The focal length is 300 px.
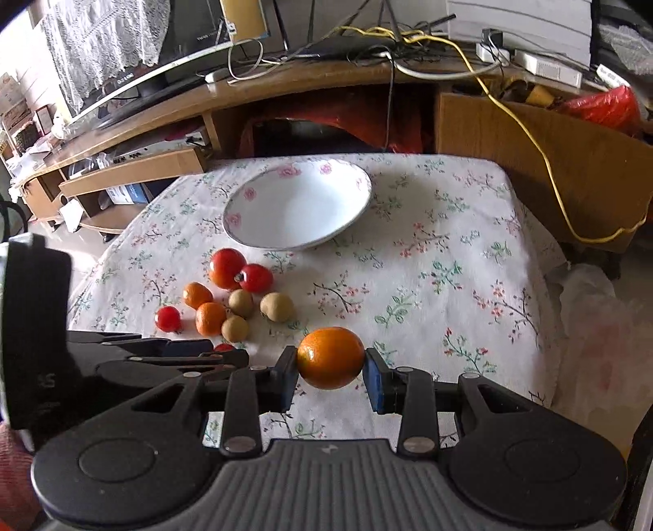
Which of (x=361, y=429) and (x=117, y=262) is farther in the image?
(x=117, y=262)

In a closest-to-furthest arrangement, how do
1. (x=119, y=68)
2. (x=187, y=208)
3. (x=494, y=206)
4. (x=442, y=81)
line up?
(x=494, y=206) → (x=442, y=81) → (x=187, y=208) → (x=119, y=68)

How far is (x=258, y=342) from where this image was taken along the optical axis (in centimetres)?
27.2

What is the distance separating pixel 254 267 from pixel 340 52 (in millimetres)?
446

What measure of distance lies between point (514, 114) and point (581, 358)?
41.4 cm

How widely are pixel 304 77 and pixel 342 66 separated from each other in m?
0.075

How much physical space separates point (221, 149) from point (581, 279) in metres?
0.804

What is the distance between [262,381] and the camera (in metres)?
0.099

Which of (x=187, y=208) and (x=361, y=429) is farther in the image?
(x=187, y=208)

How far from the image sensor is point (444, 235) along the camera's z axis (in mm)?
311

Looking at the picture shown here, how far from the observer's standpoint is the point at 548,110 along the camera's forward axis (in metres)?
0.295

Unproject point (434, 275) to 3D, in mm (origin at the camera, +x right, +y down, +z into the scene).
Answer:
(102, -9, 282)

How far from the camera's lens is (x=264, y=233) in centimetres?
35.8

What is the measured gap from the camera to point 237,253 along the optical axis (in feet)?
1.016

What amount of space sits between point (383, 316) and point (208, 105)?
0.451 meters

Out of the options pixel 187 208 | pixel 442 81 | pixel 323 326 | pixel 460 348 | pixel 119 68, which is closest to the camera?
pixel 460 348

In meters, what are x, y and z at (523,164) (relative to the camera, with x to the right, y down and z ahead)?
(0.298, -0.182, 0.370)

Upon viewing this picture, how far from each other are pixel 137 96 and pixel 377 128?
908 mm

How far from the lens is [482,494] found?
0.039 meters

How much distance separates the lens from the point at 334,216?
35.7 cm

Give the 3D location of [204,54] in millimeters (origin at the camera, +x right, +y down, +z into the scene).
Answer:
(-302, -556, 533)

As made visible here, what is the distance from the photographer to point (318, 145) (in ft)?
1.788

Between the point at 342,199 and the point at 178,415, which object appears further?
the point at 342,199
